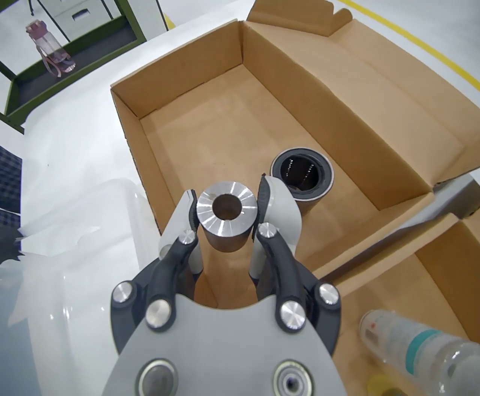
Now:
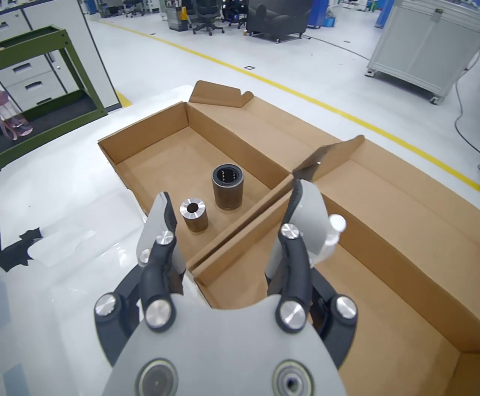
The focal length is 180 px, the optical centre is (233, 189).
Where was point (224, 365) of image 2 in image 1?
on the gripper
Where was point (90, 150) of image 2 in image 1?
hidden
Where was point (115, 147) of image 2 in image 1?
[135, 95]
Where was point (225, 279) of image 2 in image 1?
hidden
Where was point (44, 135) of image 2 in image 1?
[84, 71]
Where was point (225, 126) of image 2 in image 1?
[307, 68]
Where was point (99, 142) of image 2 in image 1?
[112, 88]
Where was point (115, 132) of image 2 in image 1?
[134, 72]
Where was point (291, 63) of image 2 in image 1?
out of view
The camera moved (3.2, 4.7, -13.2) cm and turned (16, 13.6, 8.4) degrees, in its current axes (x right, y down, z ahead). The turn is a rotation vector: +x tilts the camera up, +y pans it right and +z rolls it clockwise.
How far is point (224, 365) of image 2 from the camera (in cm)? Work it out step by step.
In image 1: it moves with the camera, so can't triangulate
Depth by eye ~ 4.6 cm
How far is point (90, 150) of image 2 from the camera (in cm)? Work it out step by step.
In image 1: hidden, so can't triangulate
Depth by eye ~ 43.6 cm
